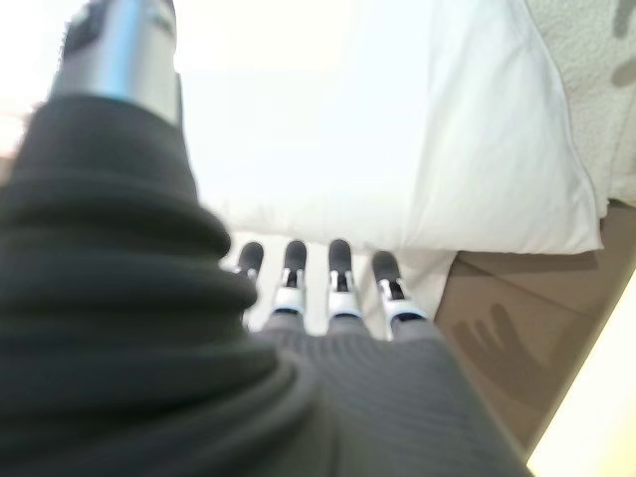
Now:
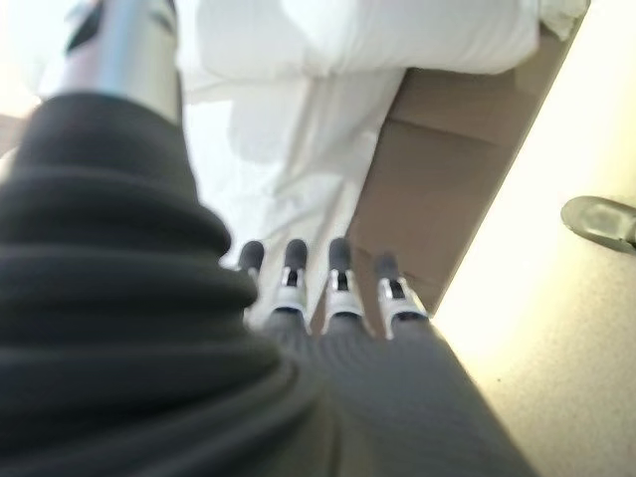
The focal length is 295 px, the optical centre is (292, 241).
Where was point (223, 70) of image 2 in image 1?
[312, 239]
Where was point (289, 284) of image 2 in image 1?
on the gripper
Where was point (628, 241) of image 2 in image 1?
out of view
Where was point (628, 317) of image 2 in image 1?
out of view
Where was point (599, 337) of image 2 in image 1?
out of view
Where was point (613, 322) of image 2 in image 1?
out of view
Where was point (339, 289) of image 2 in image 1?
on the gripper
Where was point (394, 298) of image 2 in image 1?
on the gripper
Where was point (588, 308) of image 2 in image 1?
out of view
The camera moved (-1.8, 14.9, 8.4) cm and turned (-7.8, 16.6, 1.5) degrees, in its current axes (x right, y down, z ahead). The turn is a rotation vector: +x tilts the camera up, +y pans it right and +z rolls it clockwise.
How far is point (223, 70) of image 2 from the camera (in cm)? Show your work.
Same point in image 1: (312, 239)
Lens distortion: small
Without the rotation = (312, 239) rotated by (7.8, -16.6, -1.5) degrees = (224, 198)
Shift in y = 198 - 70 = 128 px
Pixels from centre = 198 - 241 = -43 px
Depth = (focal length * move down - pixels from centre * move ahead) / shift = (295 * 14.9 - (-43) * 8.4) / 128 = (4395.5 - (-361.2)) / 128 = 4756.7 / 128 = 37.2 cm
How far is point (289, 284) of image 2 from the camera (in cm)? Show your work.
Same point in image 1: it moves with the camera, so can't triangulate
Depth by eye: about 15.2 cm
